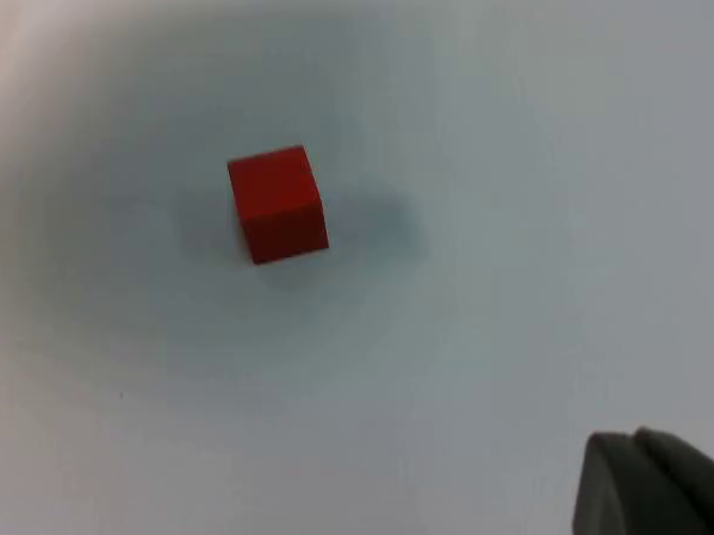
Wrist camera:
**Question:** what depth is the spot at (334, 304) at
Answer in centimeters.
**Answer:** approximately 44.5 centimeters

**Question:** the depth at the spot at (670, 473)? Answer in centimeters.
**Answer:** approximately 10.2 centimeters

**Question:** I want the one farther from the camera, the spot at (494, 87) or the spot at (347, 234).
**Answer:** the spot at (494, 87)

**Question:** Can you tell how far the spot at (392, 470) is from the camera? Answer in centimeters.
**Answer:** approximately 38.2 centimeters

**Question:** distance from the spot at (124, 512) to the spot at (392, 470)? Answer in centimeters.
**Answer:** approximately 14.2 centimeters

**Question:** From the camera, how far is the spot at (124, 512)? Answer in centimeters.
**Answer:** approximately 37.9 centimeters

